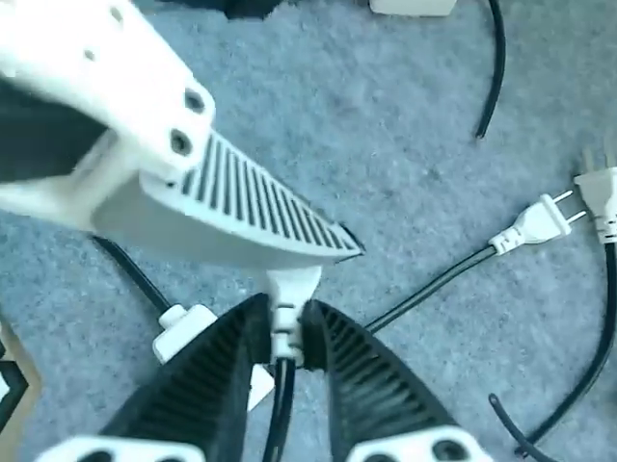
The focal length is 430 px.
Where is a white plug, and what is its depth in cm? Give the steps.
Location: (541, 223)
Endpoints: (524, 211), (550, 240)
Size in pixels = √((550 - 524)² + (240 - 211)²) = 39 px
True size ≈ 1.9 cm
Depth = focal length × true size / size in pixels = 430 × 1.9 / 39 = 20.9 cm
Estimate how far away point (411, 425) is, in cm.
8.1
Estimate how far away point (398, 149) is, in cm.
23.1
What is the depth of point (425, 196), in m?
0.23
